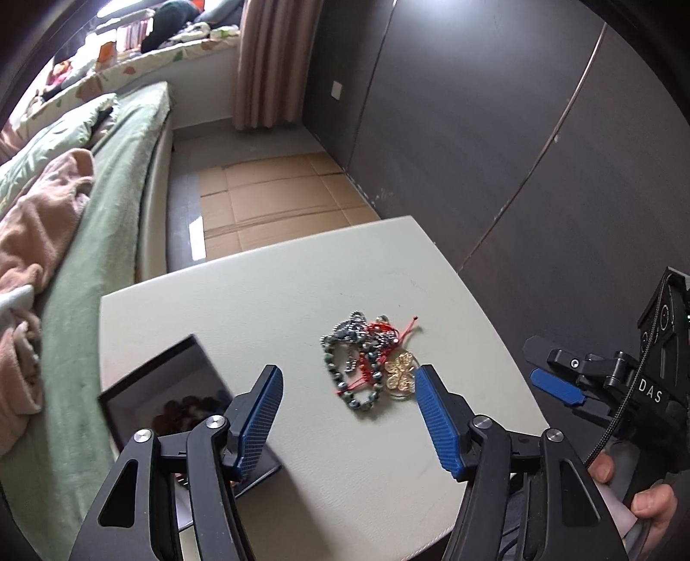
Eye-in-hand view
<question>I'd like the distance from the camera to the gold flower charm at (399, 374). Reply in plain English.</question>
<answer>From the lens, the gold flower charm at (399, 374) is about 24.3 cm away.</answer>
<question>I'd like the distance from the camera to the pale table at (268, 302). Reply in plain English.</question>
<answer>From the lens, the pale table at (268, 302) is about 26.0 cm away.</answer>
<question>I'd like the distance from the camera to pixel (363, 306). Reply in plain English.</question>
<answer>From the lens, pixel (363, 306) is about 27.8 cm away.</answer>
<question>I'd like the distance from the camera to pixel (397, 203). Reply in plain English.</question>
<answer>From the lens, pixel (397, 203) is about 91.2 cm away.</answer>
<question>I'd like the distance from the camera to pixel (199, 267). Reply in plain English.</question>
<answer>From the lens, pixel (199, 267) is about 26.3 cm away.</answer>
